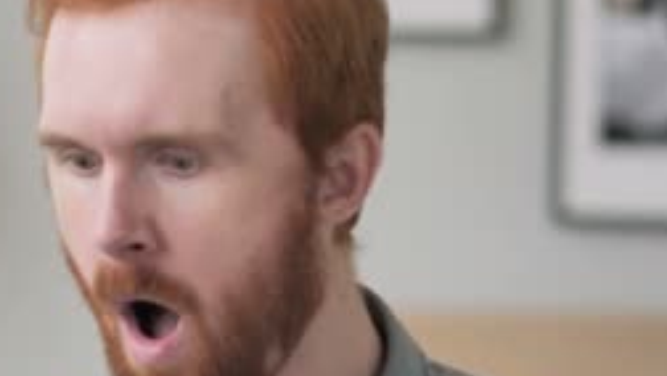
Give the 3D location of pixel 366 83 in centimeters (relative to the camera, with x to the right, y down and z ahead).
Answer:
(2, -7, 179)

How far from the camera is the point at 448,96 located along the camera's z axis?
16.0ft

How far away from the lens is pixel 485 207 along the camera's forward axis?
4.90 metres

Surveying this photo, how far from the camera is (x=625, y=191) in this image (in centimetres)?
491

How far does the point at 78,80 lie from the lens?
1.66 m

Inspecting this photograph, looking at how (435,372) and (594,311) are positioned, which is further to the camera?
(594,311)

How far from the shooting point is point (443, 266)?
4.90m

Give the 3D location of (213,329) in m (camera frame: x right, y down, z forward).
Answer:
(-0.08, 0.09, 1.70)

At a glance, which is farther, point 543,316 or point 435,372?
point 543,316

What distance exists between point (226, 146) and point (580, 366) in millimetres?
3231

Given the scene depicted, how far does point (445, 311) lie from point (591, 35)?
562 millimetres

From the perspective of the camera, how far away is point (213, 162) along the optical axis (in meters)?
1.69

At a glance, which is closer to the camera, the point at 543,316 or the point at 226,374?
the point at 226,374

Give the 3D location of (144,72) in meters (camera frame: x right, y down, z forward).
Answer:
(-0.12, -0.07, 1.66)

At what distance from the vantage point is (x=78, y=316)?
486 cm

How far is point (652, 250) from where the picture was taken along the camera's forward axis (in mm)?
4927

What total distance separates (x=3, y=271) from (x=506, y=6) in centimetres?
103

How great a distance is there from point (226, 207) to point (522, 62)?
324 centimetres

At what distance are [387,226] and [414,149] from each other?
147 millimetres

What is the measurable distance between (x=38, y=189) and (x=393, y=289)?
671mm

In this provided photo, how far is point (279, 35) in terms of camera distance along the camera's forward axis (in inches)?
67.3
